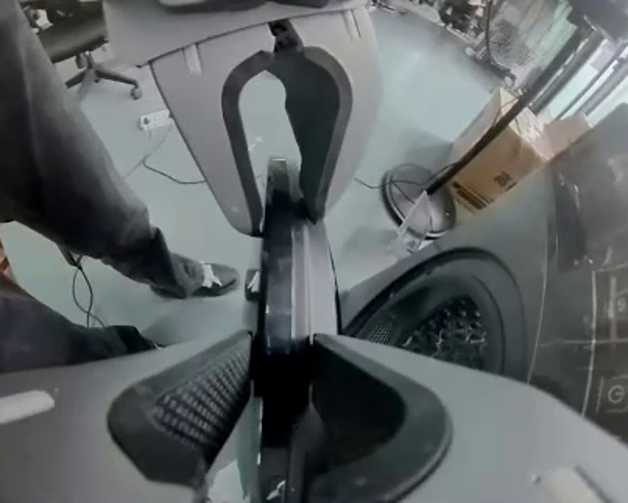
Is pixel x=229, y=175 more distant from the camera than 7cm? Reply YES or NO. YES
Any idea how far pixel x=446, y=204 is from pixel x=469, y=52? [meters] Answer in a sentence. The distance of pixel x=446, y=204 from pixel x=469, y=52 is about 3.210m.
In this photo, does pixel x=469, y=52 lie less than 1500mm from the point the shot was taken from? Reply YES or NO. NO
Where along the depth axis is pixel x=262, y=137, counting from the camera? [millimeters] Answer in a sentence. Relative to the camera, pixel x=262, y=137 sits at a depth of 1006mm.
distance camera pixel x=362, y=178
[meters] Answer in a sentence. The depth of pixel x=362, y=178 is 1.077m.
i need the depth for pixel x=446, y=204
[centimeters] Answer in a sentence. From where the picture was taken, pixel x=446, y=204 is about 112.0cm away.
